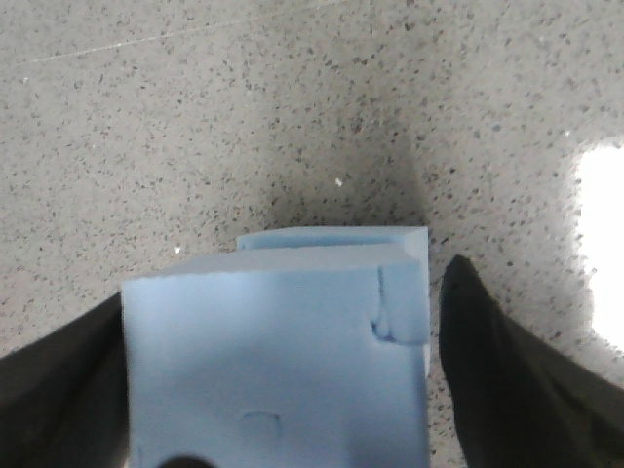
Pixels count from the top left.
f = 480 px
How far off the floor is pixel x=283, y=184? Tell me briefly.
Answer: Pixel x=283, y=184 is 0.0 centimeters above the floor.
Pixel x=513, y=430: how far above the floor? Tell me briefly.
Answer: Relative to the floor, the height of pixel x=513, y=430 is 11.6 centimeters.
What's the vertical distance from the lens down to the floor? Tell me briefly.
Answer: The lens's height over the floor is 20.4 centimeters.
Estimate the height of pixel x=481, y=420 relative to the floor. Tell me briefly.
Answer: Pixel x=481, y=420 is 10.7 centimeters above the floor.
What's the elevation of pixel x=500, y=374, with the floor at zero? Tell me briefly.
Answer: Measured up from the floor, pixel x=500, y=374 is at 11.1 centimeters.
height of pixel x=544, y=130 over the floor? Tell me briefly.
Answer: Measured up from the floor, pixel x=544, y=130 is at 0.0 centimeters.
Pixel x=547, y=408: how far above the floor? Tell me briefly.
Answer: Measured up from the floor, pixel x=547, y=408 is at 12.4 centimeters.
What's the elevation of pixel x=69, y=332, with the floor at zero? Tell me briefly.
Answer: Relative to the floor, the height of pixel x=69, y=332 is 14.1 centimeters.
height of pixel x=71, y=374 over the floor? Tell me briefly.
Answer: Pixel x=71, y=374 is 14.7 centimeters above the floor.
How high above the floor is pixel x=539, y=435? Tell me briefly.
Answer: Pixel x=539, y=435 is 12.3 centimeters above the floor.
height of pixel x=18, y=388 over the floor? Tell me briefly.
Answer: Measured up from the floor, pixel x=18, y=388 is at 15.6 centimeters.
